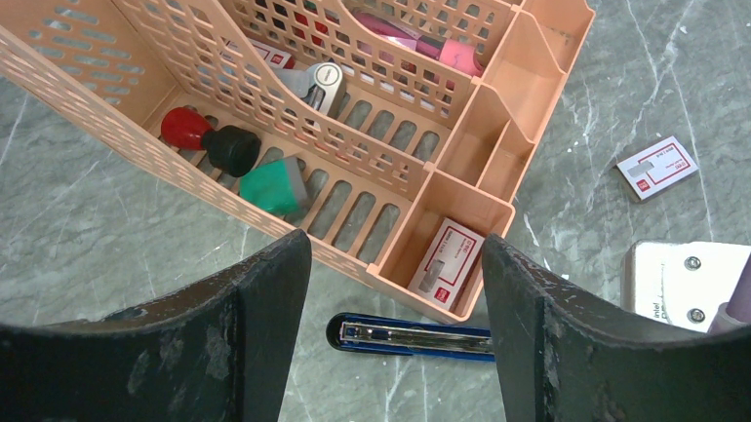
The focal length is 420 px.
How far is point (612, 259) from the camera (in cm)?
36.3
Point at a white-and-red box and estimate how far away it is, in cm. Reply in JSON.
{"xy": [661, 164], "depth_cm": 38.5}
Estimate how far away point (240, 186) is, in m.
0.348
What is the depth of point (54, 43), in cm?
27.5
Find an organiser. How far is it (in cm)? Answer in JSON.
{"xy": [116, 37], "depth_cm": 31.0}
